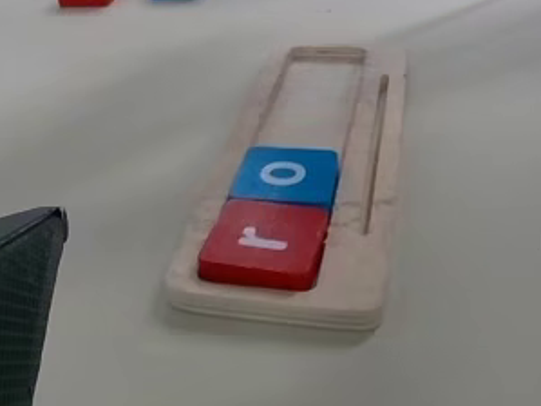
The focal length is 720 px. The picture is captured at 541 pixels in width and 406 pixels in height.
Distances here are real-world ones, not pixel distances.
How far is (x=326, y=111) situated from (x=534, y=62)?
0.345 ft

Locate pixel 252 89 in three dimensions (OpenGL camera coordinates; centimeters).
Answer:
(-0.8, 4.8, -30.5)

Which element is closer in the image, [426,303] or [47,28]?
[426,303]

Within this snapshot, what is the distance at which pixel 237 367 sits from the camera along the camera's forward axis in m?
0.18

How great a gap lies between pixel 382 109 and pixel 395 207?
0.06 metres

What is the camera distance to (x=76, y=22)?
15.33 inches

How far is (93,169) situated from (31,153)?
3.1 centimetres

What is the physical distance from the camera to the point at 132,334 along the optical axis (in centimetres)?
19.1

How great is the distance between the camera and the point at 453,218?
0.22 metres

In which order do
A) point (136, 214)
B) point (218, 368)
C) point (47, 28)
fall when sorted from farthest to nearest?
point (47, 28), point (136, 214), point (218, 368)

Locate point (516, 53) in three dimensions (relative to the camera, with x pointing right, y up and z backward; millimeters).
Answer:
(113, 69, -328)

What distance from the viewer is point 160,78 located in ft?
1.05

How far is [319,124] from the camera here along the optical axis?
0.27 m

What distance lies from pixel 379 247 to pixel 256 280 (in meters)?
0.04

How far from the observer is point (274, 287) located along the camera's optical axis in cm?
19.3

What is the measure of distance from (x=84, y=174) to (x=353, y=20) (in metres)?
0.18

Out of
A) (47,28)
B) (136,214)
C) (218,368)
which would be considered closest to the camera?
(218,368)

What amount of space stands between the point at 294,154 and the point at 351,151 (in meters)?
0.02

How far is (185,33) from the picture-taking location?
366 mm

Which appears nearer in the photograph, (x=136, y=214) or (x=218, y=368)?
(x=218, y=368)

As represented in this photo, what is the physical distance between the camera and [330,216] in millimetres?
213

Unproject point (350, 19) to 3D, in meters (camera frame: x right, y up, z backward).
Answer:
(0.041, 0.096, -0.371)
